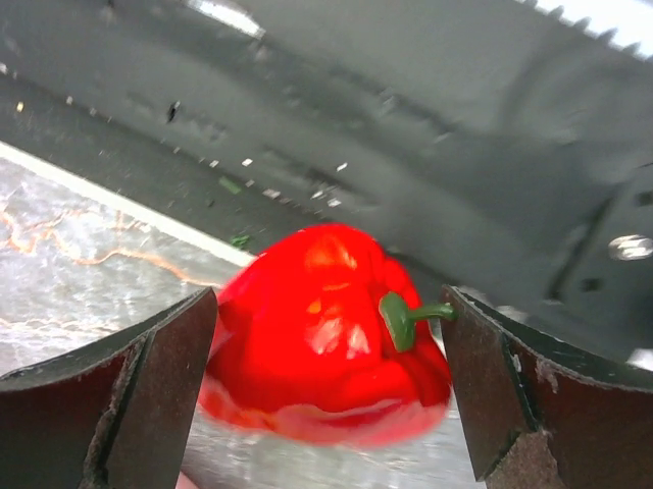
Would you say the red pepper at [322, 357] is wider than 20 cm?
No
